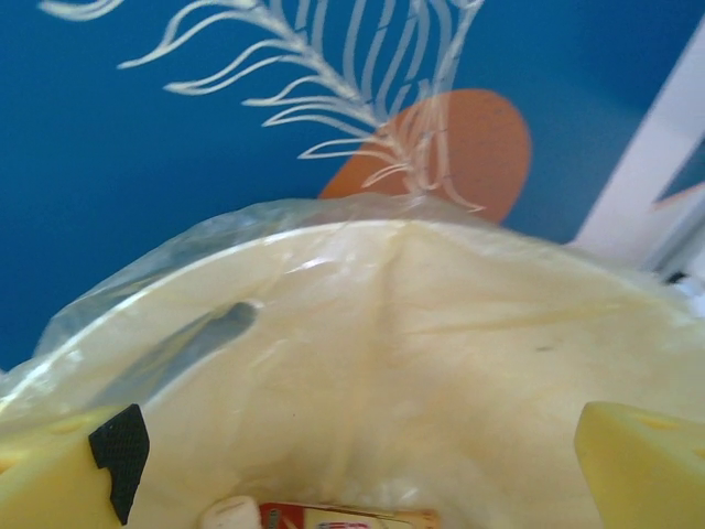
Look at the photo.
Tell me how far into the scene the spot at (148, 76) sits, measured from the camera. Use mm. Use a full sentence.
The spot at (148, 76) sits 137 mm from the camera.
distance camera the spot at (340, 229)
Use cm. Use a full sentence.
The spot at (340, 229) has a depth from the camera of 16.7 cm.
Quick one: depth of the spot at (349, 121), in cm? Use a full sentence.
From the viewpoint of this photo, the spot at (349, 121) is 18.7 cm away.
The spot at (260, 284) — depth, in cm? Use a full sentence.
Relative to the camera, the spot at (260, 284) sits at a depth of 17.3 cm.
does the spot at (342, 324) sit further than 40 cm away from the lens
No.
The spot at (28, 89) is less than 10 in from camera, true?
Yes.
